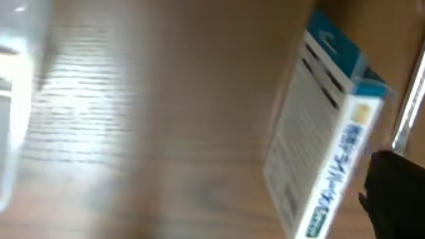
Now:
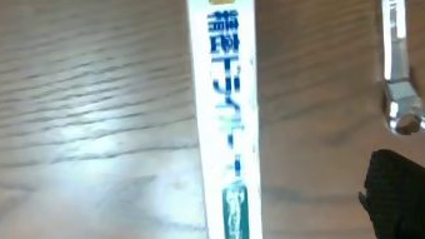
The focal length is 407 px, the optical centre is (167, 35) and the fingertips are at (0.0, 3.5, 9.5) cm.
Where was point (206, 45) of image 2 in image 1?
[339, 138]
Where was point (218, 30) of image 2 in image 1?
[347, 132]
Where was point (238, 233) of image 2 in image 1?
[314, 230]
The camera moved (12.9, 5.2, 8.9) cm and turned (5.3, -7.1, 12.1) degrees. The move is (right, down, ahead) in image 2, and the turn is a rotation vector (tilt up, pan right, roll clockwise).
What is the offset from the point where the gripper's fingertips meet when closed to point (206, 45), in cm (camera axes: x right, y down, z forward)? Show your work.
Same point in image 1: (339, 138)
Lens distortion: small
Without the rotation = (339, 138) rotated by (-5.3, 7.1, -12.1) degrees = (431, 139)
Parallax in x = 431 - 206 = 225 px
Pixels from centre = 431 - 167 = 264 px
Depth = (focal length · move right - pixels from centre · move ahead) / parallax = (407 · 12.9 - 264 · 8.9) / 225 = (5250.3 - 2349.6) / 225 = 2900.7 / 225 = 12.9 cm
Right of the camera = (x - centre x) · depth / focal length = (206 - 167) · 12.9 / 407 = 1.2 cm
Down from the camera = (y - centre y) · depth / focal length = (45 - 35) · 12.9 / 407 = 0.3 cm
Offset = (right, down, depth) - fingertips = (1.2, 0.3, 12.9) - (0.0, 3.5, 9.5) = (1.2, -3.2, 3.4) cm
Between the fingers? no
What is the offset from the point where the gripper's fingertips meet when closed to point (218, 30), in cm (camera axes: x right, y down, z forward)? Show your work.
Same point in image 1: (347, 132)
Lens distortion: small
Without the rotation = (347, 132) rotated by (-5.3, 7.1, -12.1) degrees = (439, 131)
Parallax in x = 439 - 218 = 221 px
Pixels from centre = 439 - 167 = 272 px
Depth = (focal length · move right - pixels from centre · move ahead) / parallax = (407 · 12.9 - 272 · 8.9) / 221 = (5250.3 - 2420.8) / 221 = 2829.5 / 221 = 12.8 cm
Right of the camera = (x - centre x) · depth / focal length = (218 - 167) · 12.8 / 407 = 1.6 cm
Down from the camera = (y - centre y) · depth / focal length = (30 - 35) · 12.8 / 407 = -0.2 cm
Offset = (right, down, depth) - fingertips = (1.6, -0.2, 12.8) - (0.0, 3.5, 9.5) = (1.6, -3.7, 3.3) cm
Between the fingers? no
